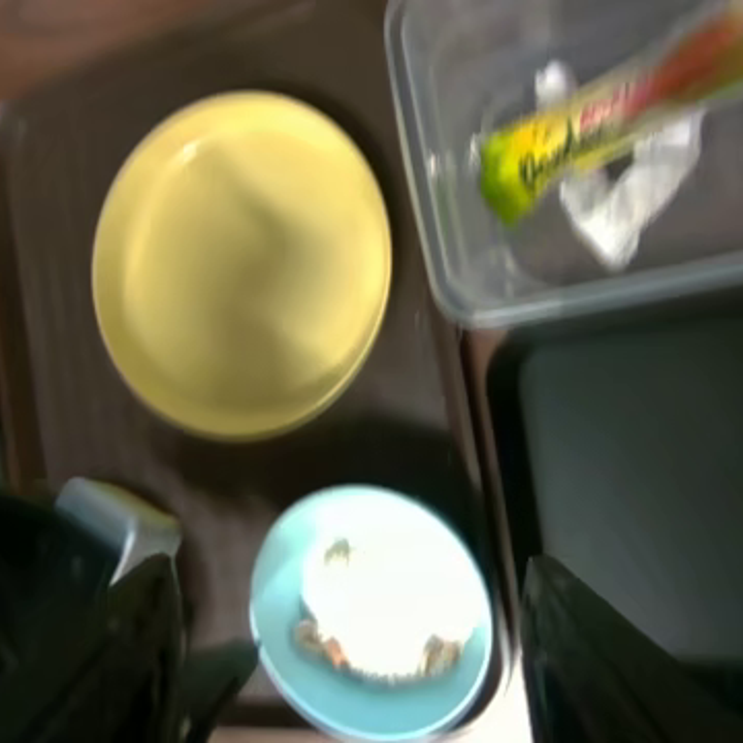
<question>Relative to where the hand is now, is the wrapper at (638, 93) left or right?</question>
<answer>Right.</answer>
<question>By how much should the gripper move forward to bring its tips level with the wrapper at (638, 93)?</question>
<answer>Approx. 21.3 centimeters.</answer>
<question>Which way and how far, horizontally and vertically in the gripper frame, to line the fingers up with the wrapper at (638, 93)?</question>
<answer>Right by 11.5 centimeters; up by 6.1 centimeters.</answer>
